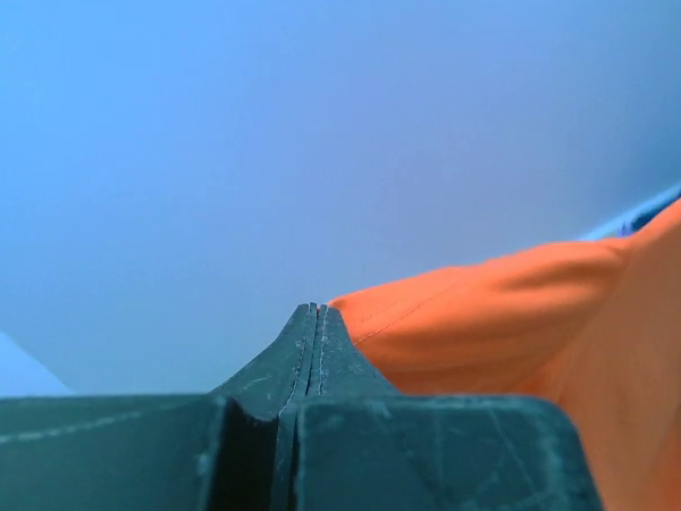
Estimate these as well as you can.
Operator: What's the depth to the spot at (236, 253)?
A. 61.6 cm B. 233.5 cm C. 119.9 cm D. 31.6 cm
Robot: A
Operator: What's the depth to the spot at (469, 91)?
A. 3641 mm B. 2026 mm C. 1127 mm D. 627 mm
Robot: D
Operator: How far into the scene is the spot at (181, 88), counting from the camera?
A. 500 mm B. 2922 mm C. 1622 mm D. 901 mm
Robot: A
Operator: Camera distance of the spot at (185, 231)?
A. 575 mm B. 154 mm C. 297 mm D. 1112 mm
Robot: A
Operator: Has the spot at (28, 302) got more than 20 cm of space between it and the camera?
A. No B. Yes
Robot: B
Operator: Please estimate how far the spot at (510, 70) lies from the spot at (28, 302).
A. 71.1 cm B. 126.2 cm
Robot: A
